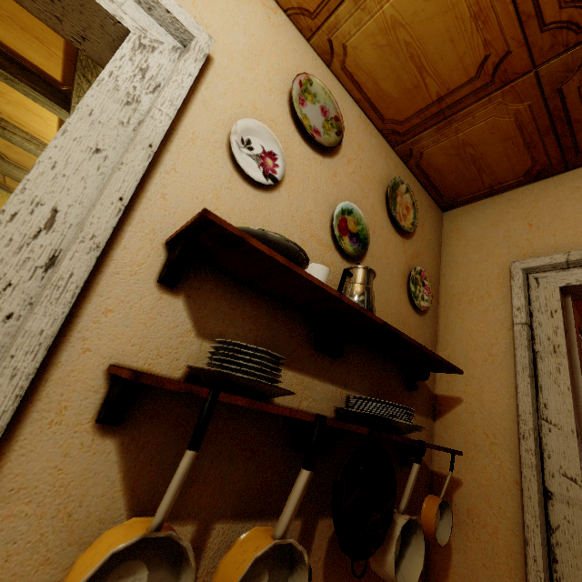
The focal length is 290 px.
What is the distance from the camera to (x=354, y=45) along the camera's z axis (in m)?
1.51

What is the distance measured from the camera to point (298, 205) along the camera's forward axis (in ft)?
4.34

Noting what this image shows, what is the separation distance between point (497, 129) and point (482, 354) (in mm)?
1351

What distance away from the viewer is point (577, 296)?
5.58 ft

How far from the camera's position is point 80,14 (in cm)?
91

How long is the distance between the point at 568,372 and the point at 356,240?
4.15 feet

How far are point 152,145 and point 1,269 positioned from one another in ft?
1.64

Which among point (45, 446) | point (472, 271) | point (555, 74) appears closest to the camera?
point (45, 446)

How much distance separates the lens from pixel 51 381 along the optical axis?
0.69 meters

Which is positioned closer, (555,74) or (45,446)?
(45,446)

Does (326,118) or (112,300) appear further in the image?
(326,118)

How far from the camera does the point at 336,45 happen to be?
152cm

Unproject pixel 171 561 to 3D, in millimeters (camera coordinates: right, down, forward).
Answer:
(-270, 611, 657)

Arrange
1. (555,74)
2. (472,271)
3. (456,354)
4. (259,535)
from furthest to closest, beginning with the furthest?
(472,271), (456,354), (555,74), (259,535)

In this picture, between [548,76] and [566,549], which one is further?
[548,76]

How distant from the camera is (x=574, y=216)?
1.74 meters

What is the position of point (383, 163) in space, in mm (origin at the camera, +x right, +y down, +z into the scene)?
(600, -830, 1891)

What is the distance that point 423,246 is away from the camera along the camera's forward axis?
6.89 feet

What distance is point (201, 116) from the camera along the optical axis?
3.47 feet

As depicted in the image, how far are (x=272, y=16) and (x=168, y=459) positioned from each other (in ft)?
6.20

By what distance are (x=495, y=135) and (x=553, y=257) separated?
808 millimetres

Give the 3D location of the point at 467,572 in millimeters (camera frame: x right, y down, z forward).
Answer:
(881, 1402, 1449)

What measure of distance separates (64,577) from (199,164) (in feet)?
3.85
